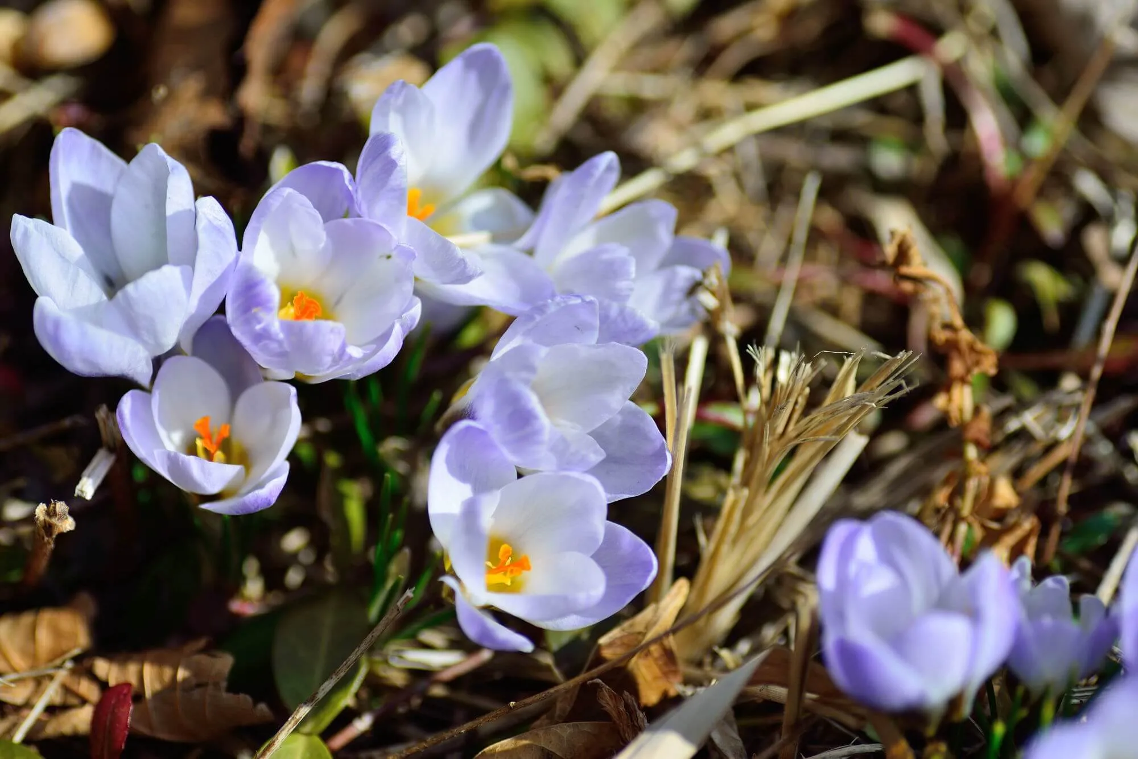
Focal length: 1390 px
the brown fallen leaf at [654, 656] to the white crocus petal at [587, 382] straight line ... 51 mm
est. distance the purple veined petal at [86, 197] to the green leaf at [315, 642] ... 89 mm
the purple veined petal at [86, 197] behind pixel [887, 543] (depth) ... 36 mm
spatial distance pixel [122, 539] to pixel [4, 465] ... 34 mm
pixel [887, 543] → pixel [32, 43] length ... 246 mm
